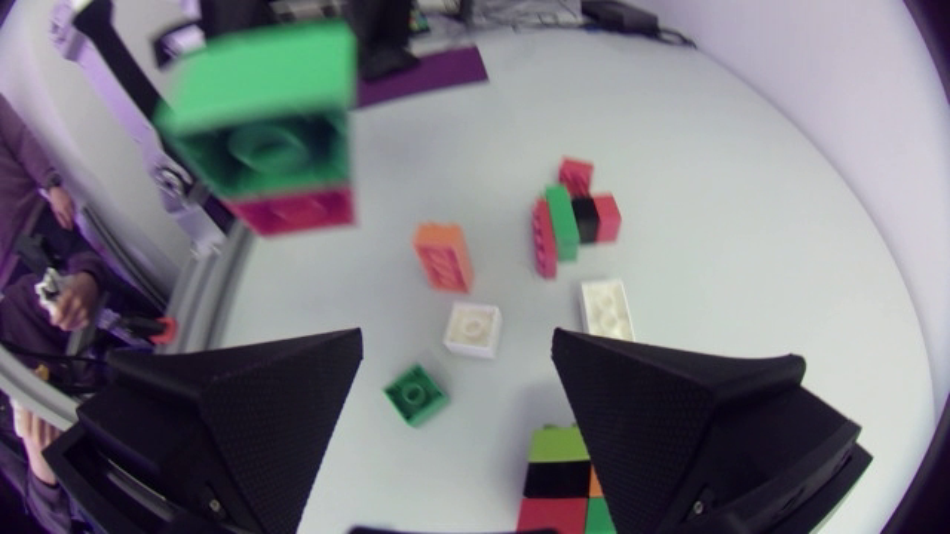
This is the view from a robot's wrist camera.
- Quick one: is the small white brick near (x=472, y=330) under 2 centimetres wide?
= No
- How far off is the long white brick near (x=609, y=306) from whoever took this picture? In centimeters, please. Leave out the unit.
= 22
